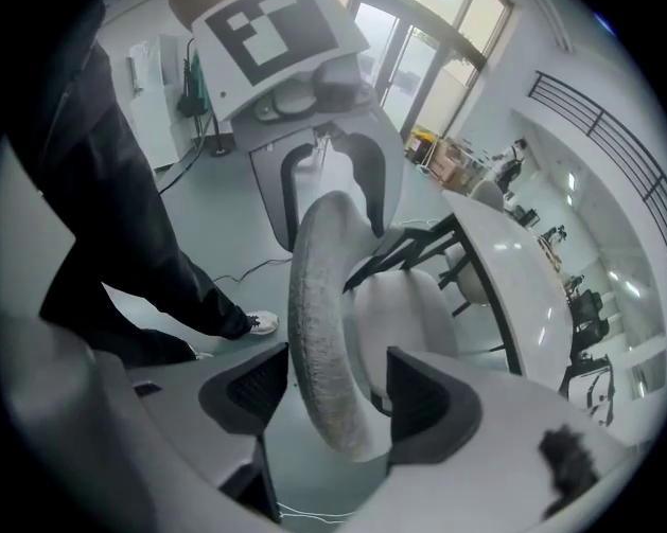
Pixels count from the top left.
(1) I want to know how far the spot at pixel (x=380, y=227) is from the camera. Answer in meters.
Solution: 0.13 metres
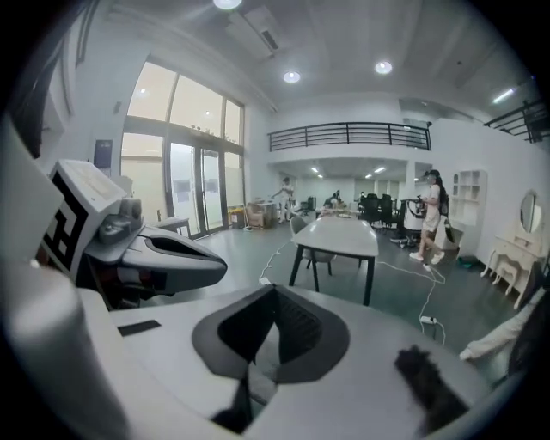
(2) I want to know how far the spot at pixel (x=295, y=283) is from the camera. Answer in meters.
Solution: 1.60 metres
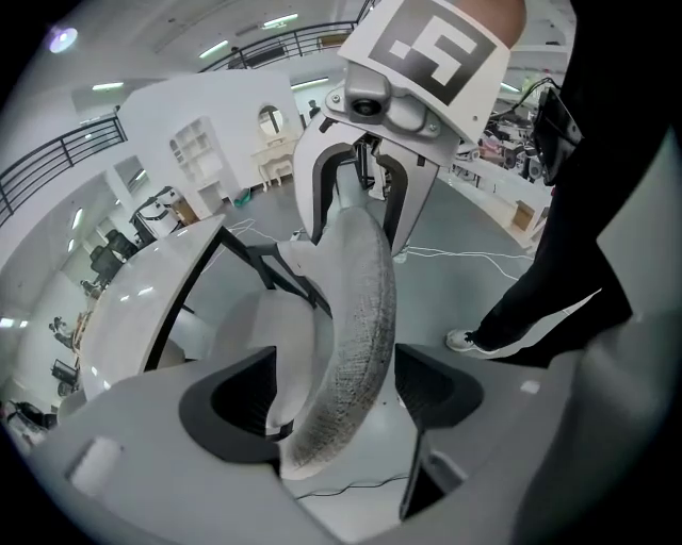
(3) I want to know how far the spot at pixel (x=252, y=271) is from the camera. Answer in meters.
Solution: 1.44 metres
